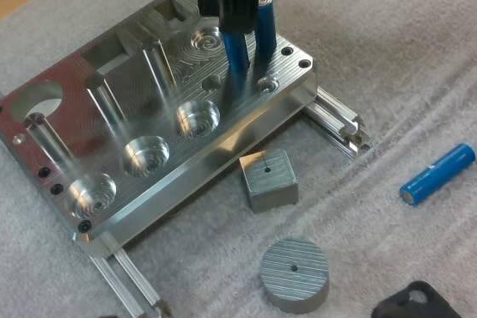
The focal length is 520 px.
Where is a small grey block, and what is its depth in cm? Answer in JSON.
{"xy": [268, 180], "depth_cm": 42.1}
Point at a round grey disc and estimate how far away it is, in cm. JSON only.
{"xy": [294, 274], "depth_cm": 37.7}
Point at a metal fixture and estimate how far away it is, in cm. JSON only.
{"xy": [119, 87], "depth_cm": 46.5}
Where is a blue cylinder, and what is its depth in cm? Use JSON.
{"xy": [237, 58], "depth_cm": 43.8}
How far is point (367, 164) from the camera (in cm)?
44.6
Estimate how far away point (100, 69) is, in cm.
51.2
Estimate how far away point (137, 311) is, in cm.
38.8
